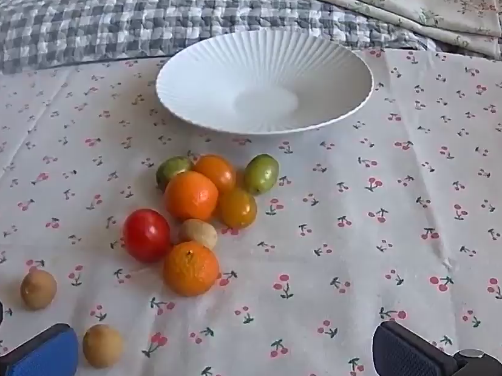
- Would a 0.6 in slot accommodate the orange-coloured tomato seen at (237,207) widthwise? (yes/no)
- No
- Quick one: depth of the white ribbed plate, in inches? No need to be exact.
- 19 in
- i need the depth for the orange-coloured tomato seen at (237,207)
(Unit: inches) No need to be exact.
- 13 in
